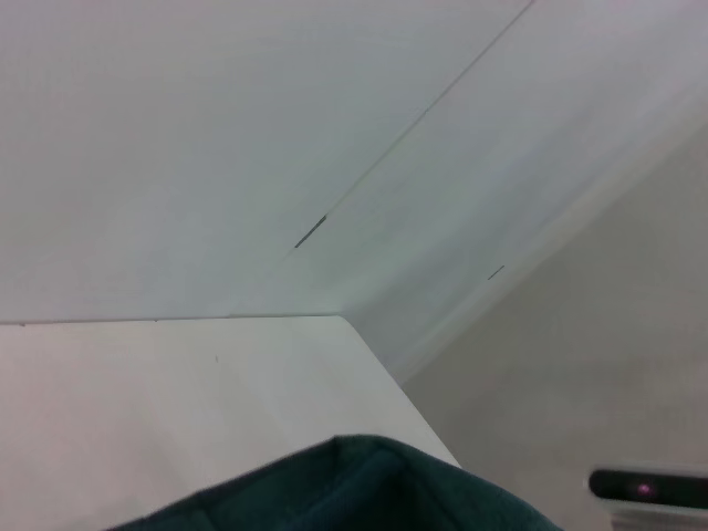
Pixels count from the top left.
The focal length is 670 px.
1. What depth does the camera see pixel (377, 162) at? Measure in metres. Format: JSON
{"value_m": 0.581}
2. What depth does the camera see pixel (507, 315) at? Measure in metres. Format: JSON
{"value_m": 1.509}
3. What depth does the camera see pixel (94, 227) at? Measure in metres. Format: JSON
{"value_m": 0.425}
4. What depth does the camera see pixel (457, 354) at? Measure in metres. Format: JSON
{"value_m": 1.541}
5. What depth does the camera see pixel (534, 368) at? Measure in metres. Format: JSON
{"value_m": 1.485}
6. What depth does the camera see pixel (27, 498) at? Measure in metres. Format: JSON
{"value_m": 0.380}
